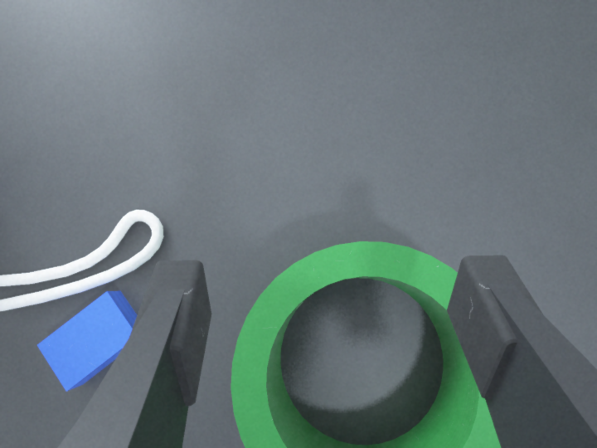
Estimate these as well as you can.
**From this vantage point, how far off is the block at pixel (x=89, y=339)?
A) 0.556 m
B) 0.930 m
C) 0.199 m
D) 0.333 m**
C)

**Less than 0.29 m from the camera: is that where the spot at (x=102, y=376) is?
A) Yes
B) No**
A)

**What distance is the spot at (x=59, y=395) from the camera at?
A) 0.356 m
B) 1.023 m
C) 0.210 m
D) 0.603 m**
C)

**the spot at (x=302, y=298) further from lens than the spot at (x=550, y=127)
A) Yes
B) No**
B)

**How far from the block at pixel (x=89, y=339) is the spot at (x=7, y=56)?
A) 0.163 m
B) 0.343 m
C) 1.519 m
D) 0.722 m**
A)

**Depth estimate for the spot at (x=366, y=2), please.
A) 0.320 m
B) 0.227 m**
B)

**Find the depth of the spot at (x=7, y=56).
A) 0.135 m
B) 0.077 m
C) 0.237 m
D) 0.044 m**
C)

